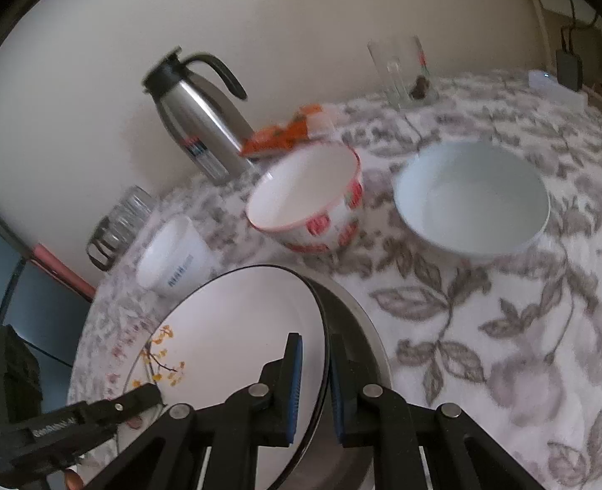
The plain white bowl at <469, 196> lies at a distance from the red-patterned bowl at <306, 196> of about 17.0 cm.
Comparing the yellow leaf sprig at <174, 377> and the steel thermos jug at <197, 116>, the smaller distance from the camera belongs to the yellow leaf sprig.
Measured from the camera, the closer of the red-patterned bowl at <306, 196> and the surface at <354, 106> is the red-patterned bowl at <306, 196>.
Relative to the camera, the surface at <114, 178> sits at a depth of 65.3 cm.
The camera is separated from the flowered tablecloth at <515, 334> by 11.8 cm.
